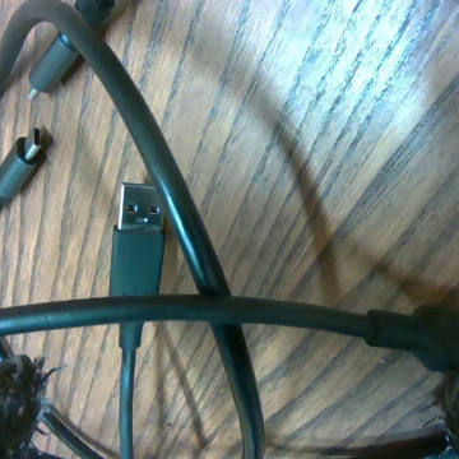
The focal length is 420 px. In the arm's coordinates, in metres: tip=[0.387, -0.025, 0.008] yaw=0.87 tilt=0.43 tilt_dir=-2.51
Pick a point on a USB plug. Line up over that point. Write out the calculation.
USB plug: at (139, 213)
Going straight down, the gripper lands at: (285, 328)
Error right in the image ~ -0.042 m
Error up in the image ~ 0.029 m
Image right, in the arm's axes = (cos(yaw), sin(yaw)) = (cos(0.87), sin(0.87)) = (0.645, 0.764)
Image up, in the arm's axes = (-sin(yaw), cos(yaw)) = (-0.764, 0.645)
Move = error right * image right + error up * image up = -0.042 * (0.645, 0.764) + 0.029 * (-0.764, 0.645) = (-0.049, -0.013) m
Target = tip + move = (0.387, -0.025) + (-0.049, -0.013) = (0.338, -0.038) m
Distance to move = sqrt((-0.049)**2 + (-0.013)**2) = 0.051 m
Lined up already (within 0.02 m)? 0.051 >= 0.02, so no
